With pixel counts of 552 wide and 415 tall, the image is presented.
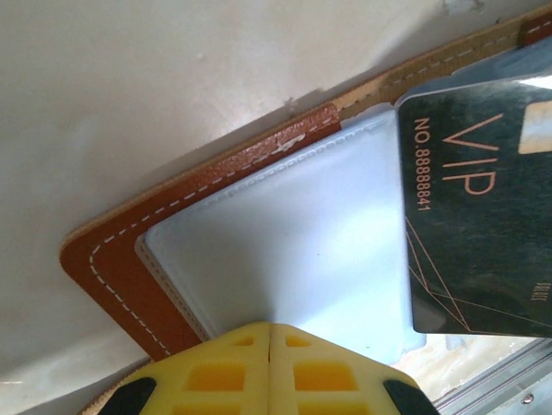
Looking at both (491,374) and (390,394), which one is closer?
(390,394)

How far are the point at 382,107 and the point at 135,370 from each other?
0.275 ft

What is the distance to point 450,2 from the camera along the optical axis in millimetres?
73

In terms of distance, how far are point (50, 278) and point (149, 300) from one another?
0.019 meters

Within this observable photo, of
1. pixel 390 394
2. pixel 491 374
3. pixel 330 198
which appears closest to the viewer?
pixel 390 394

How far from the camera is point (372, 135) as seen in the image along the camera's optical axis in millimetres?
75

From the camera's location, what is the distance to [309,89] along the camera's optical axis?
0.229ft

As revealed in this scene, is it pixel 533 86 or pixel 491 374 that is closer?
pixel 533 86

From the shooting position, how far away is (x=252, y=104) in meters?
0.066

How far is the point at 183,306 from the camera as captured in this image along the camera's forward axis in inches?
3.10

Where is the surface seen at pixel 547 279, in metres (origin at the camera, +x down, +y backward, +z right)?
(0.019, -0.094, 0.070)

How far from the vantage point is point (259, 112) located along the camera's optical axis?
0.068 meters

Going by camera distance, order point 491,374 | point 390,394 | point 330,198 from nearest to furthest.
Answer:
point 390,394, point 330,198, point 491,374

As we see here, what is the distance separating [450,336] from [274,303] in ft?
0.353

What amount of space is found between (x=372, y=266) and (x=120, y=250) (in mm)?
63

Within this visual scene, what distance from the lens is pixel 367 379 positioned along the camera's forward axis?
0.064 m

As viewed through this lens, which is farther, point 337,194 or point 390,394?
point 337,194

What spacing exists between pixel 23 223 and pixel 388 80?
72mm

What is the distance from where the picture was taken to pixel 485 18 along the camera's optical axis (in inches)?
3.12

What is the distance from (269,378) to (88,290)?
0.124ft

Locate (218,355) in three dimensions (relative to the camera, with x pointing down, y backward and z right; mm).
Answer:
(29, -72, -11)

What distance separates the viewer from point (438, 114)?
73mm

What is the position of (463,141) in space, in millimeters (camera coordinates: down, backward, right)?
(-14, -75, 39)
